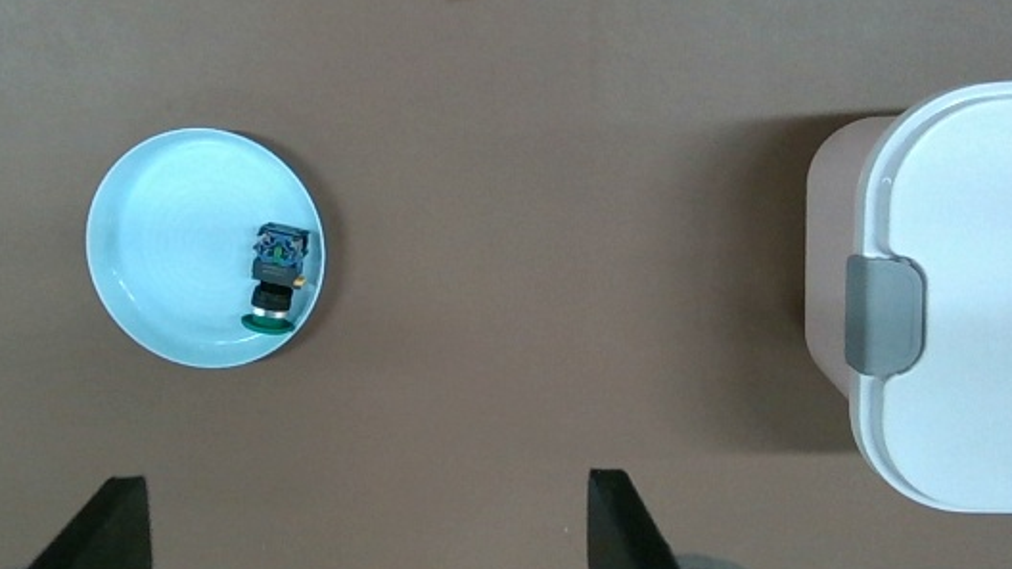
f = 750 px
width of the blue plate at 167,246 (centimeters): 18.5
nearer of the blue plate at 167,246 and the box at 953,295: box
